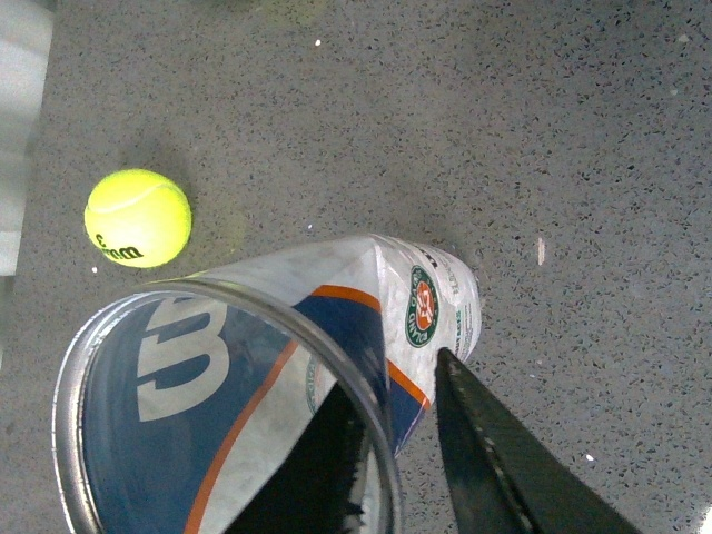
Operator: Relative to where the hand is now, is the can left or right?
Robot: left
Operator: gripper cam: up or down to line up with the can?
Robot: down
